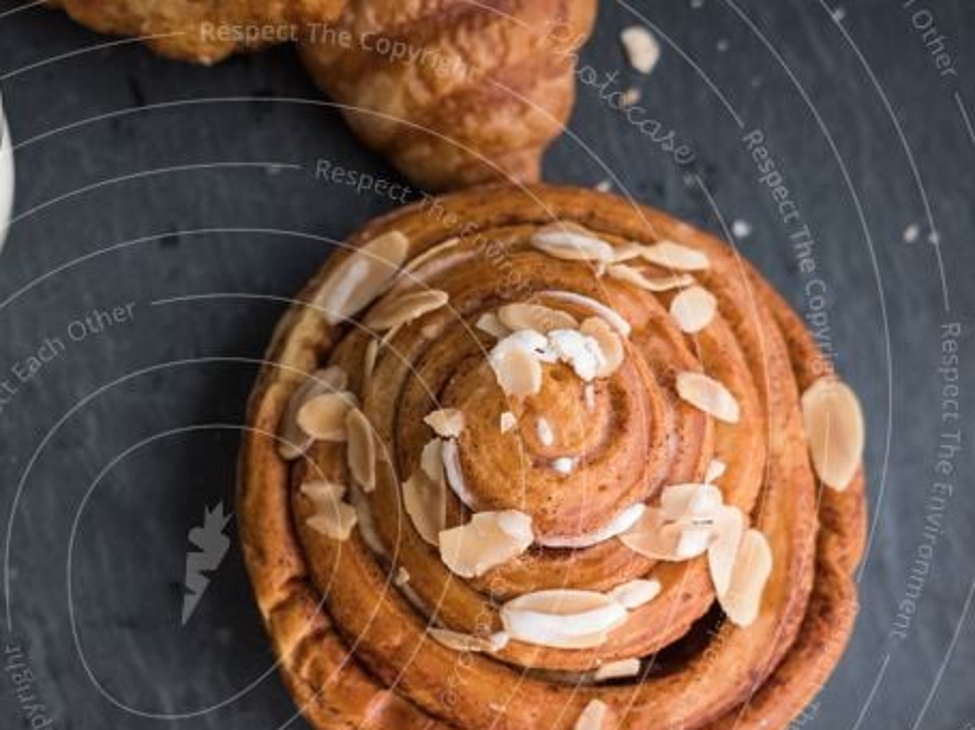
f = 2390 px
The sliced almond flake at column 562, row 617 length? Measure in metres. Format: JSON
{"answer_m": 0.020}
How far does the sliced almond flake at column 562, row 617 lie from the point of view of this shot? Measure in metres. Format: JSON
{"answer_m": 0.392}
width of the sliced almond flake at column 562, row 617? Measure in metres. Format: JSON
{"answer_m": 0.010}
